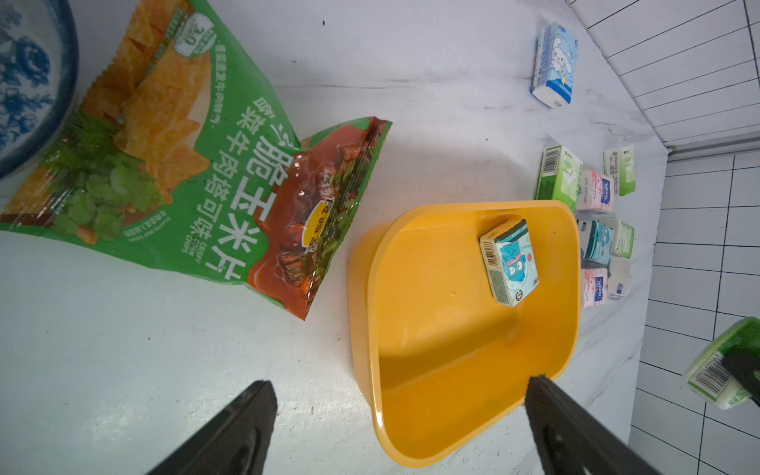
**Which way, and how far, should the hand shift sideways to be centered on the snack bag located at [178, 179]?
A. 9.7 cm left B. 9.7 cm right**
A.

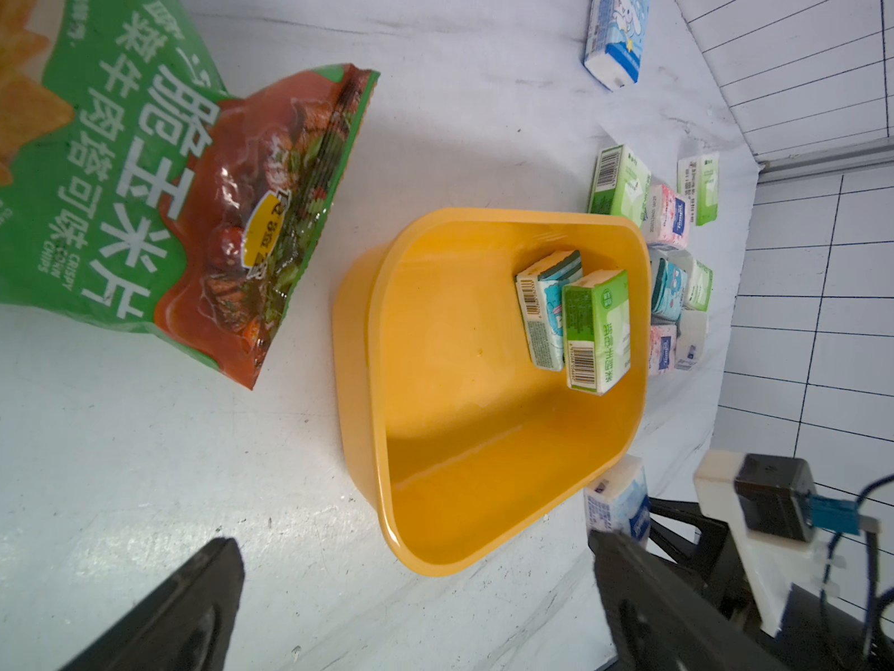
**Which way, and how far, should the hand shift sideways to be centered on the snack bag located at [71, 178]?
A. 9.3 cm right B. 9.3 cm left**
B.

